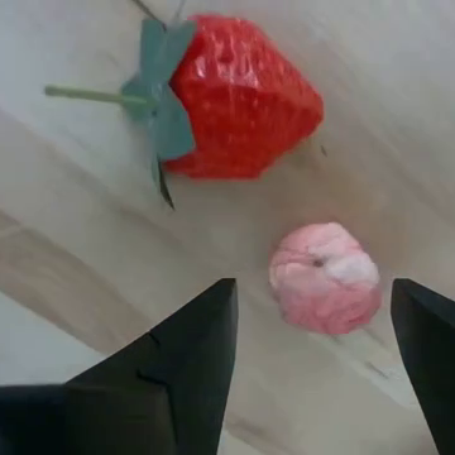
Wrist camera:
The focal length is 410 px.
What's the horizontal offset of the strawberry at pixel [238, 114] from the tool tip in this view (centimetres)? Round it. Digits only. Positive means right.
-2

